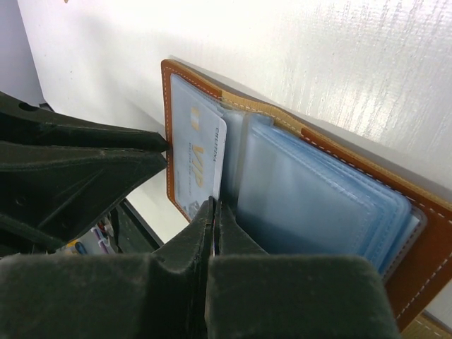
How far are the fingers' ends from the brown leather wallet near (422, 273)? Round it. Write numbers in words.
four inches
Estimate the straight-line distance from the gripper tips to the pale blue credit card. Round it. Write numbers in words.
two inches
